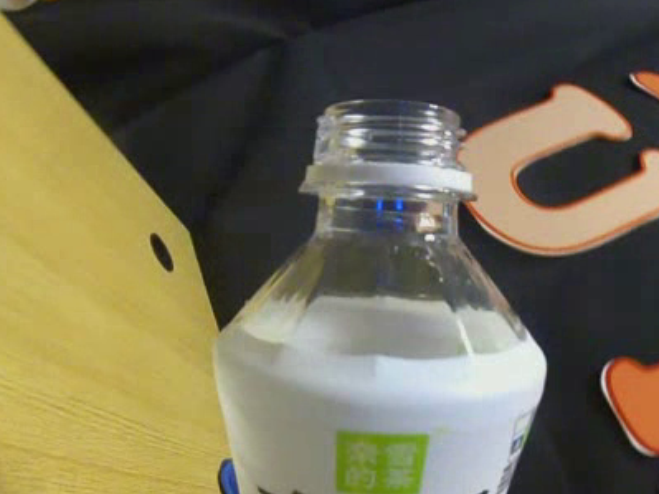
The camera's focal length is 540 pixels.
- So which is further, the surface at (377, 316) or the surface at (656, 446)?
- the surface at (656, 446)
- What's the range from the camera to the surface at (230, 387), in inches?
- 3.1 inches
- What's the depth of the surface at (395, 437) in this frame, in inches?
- 2.7 inches
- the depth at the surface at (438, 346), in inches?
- 2.9 inches
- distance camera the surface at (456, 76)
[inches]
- 29.6 inches
